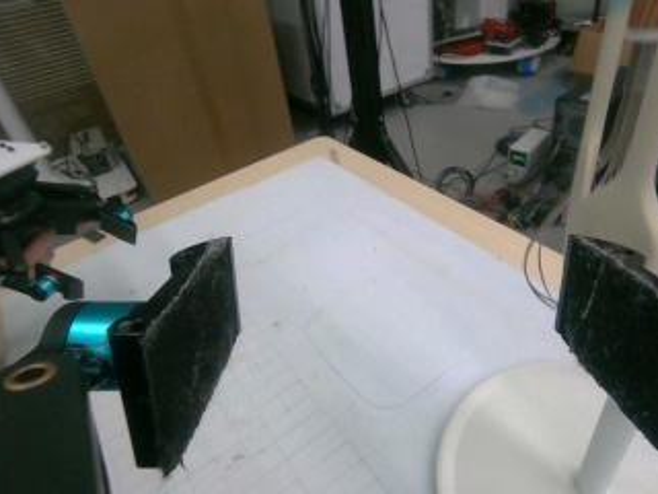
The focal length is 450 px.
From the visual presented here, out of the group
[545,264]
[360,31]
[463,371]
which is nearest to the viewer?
[463,371]

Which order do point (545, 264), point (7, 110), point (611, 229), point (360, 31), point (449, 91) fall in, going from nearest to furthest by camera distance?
1. point (611, 229)
2. point (545, 264)
3. point (360, 31)
4. point (7, 110)
5. point (449, 91)

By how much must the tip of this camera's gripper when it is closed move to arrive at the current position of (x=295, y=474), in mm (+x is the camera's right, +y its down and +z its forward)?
(-41, 173, 242)

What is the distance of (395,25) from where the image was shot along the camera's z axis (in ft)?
7.497

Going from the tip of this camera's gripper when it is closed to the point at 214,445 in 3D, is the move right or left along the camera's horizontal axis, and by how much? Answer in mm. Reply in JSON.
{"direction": "left", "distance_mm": 111}

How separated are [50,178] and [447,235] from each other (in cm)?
213.4

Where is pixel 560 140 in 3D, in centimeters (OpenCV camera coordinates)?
(83.7, -38.4, 156.8)

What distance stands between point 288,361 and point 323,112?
4.059 feet

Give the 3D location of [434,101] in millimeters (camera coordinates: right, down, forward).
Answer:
(606, -829, 2520)

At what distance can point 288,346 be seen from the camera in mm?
456

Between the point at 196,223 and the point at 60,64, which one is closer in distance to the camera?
the point at 196,223

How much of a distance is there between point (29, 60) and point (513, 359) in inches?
98.72

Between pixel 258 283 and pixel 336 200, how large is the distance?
18.7 centimetres

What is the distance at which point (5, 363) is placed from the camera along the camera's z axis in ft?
1.677

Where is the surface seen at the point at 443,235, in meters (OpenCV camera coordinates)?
(0.143, -0.014, 0.555)

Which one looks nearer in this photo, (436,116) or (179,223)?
(179,223)

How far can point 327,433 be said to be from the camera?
375mm

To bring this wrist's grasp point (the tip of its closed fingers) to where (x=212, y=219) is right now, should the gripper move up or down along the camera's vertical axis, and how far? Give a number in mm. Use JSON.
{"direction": "up", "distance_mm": 47}

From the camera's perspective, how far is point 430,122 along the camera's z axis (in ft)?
7.637

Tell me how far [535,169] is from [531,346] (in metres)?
1.483

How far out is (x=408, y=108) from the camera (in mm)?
2507

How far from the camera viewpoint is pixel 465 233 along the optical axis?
1.880ft

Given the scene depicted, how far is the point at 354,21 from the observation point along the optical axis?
1.379 meters

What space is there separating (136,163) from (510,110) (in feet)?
6.027

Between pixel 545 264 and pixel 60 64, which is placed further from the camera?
pixel 60 64

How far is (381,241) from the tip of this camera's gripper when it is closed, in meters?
0.457

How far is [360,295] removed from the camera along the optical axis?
49.7 cm
